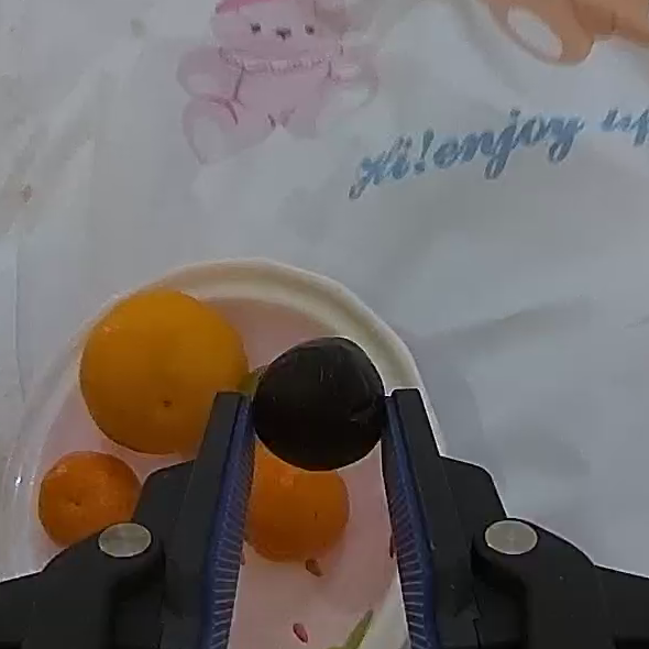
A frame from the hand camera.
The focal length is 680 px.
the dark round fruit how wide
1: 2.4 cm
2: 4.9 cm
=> 1
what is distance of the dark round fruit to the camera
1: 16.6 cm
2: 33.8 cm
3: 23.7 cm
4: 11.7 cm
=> 4
